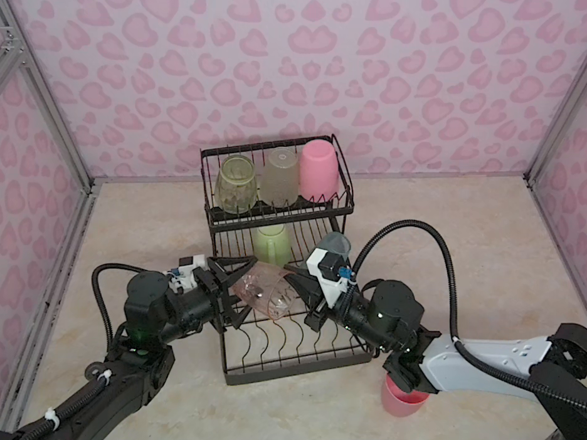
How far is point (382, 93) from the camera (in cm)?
107.8
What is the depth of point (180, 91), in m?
1.067
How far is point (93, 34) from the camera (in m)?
0.962
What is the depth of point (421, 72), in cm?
103.7
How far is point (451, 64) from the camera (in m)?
1.020
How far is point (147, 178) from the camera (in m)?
1.262
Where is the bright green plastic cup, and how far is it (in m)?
(237, 190), 0.847 m
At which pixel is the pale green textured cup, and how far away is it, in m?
(278, 177), 0.872 m
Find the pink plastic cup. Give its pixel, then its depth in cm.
(318, 173), 87.8 cm
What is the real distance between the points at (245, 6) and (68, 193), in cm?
65.1
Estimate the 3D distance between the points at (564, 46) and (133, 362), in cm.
103.2
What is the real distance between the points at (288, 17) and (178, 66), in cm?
25.9
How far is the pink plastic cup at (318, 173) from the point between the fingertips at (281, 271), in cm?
21.3
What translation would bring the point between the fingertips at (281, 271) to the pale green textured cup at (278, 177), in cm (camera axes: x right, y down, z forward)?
-0.7, -16.5, 9.8
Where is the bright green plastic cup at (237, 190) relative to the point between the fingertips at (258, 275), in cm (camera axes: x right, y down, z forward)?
-4.2, -14.6, 5.4
